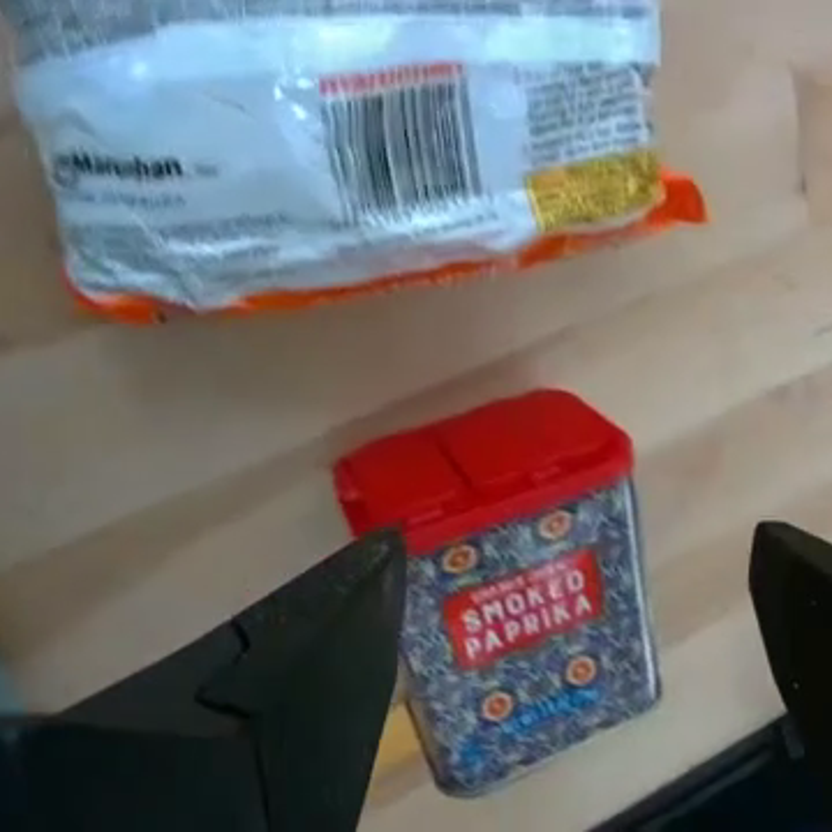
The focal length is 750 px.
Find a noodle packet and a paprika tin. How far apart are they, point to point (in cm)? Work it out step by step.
Noodle packet: at (359, 139), depth ≈ 13.2 cm
Paprika tin: at (509, 581), depth ≈ 17.0 cm
Gap in the image plane ≈ 9.0 cm
Depth gap = 17.0 − 13.2 = 3.8 cm
Straight-line distance = √(gap in the image plane² + depth gap²) = √(9.0² + 3.8²) = 9.8 cm
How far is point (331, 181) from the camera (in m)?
0.132
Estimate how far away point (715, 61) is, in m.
0.192
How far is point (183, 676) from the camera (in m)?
0.064
